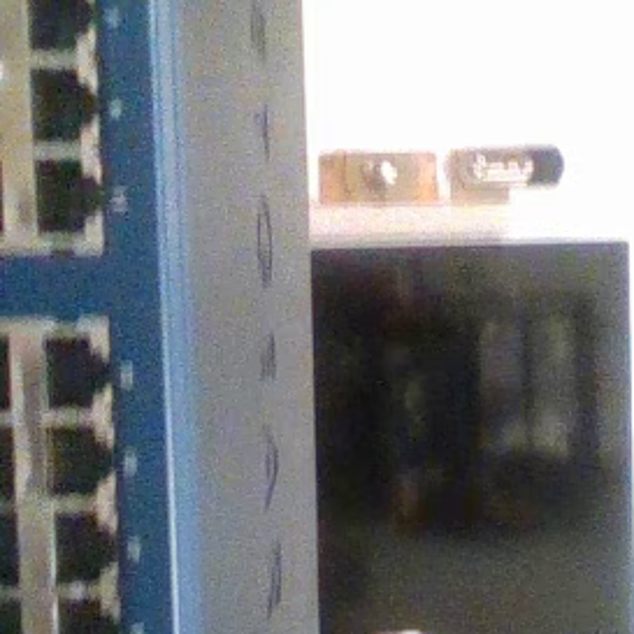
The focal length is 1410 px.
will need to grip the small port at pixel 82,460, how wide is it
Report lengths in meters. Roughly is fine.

0.01 metres

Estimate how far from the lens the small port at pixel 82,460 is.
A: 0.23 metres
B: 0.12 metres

A

